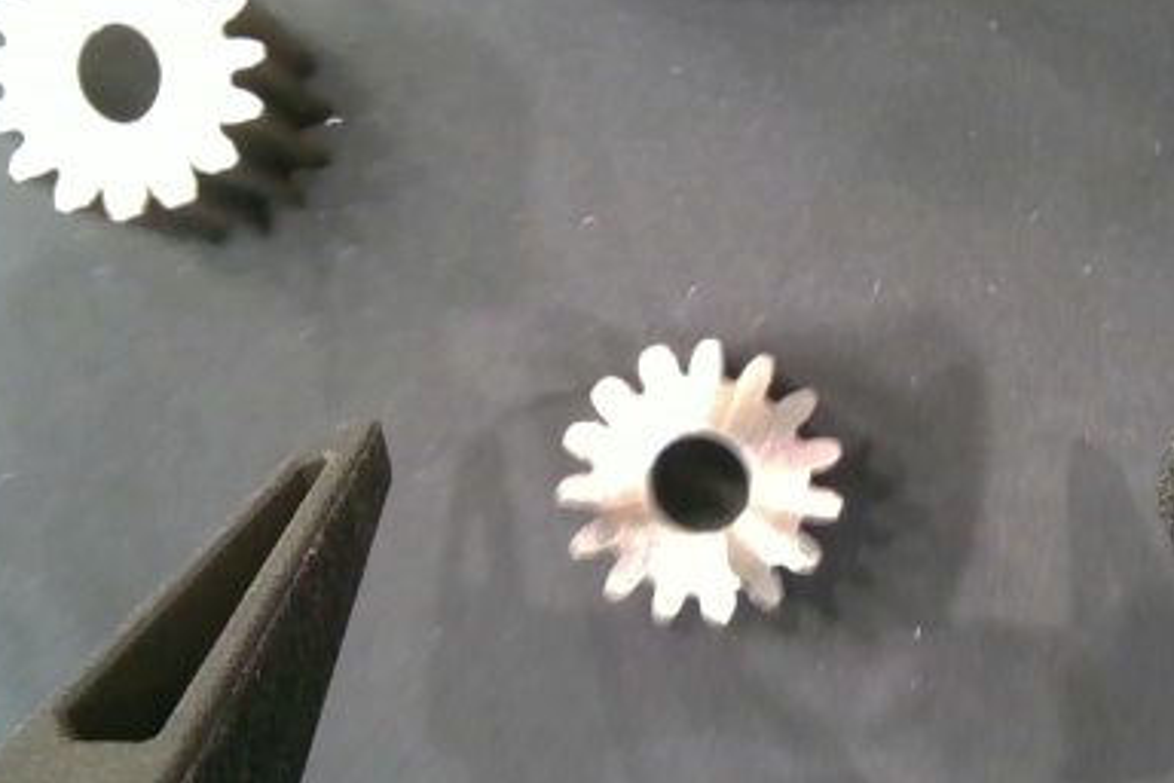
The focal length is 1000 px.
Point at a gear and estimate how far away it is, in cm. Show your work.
Pixel: (701, 497)
Edges: (694, 593), (708, 340)
Apparent size = sqrt((708 - 694)^2 + (593 - 340)^2) = 253 px
Actual size: about 3.7 cm
Depth = focal length * actual size / apparent size = 1000 * 3.7 / 253 = 14.6 cm
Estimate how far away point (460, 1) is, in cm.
16.2
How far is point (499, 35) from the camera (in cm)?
16.2
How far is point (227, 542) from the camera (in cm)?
9.8
